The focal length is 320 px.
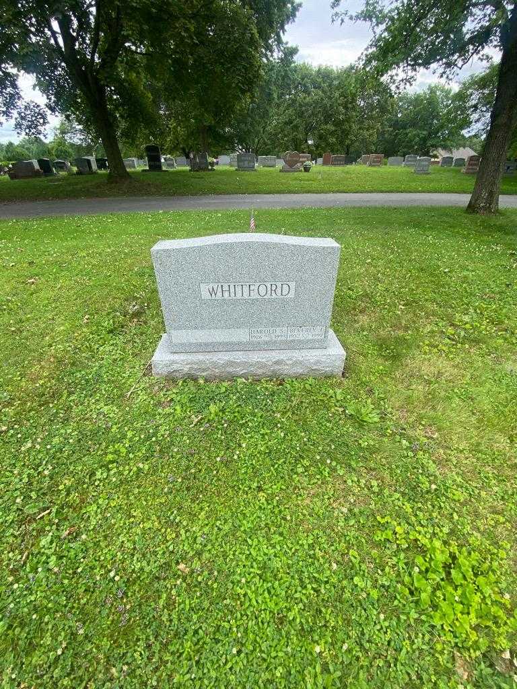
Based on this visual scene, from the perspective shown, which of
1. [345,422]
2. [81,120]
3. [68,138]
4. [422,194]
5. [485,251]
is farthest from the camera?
[68,138]

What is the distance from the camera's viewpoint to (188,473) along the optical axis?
275 cm

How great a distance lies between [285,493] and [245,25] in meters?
15.9

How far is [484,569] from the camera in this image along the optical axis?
211cm

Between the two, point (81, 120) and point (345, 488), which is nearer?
point (345, 488)

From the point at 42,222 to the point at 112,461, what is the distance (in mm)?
10249

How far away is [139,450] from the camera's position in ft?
9.69

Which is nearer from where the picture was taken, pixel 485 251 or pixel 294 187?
pixel 485 251

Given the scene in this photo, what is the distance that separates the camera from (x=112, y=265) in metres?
6.55

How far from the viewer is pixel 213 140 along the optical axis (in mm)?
34344

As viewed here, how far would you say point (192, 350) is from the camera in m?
3.68

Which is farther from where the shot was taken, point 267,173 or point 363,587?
point 267,173

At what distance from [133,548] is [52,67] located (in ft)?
70.8

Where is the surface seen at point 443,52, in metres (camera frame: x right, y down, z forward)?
(5.01, -7.90, 8.74)

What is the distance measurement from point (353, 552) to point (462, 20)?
11.0 meters

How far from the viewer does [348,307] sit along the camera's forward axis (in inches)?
207

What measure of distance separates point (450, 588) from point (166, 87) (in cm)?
2076

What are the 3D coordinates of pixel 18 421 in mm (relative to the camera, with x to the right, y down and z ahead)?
(-2412, 775, 3254)

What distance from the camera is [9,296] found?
543 cm

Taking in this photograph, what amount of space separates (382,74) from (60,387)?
1125cm

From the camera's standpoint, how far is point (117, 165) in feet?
54.1

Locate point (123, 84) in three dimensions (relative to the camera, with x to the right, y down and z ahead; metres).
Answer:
(-7.30, -14.08, 17.52)

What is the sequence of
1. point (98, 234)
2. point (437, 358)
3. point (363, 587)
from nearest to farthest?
1. point (363, 587)
2. point (437, 358)
3. point (98, 234)
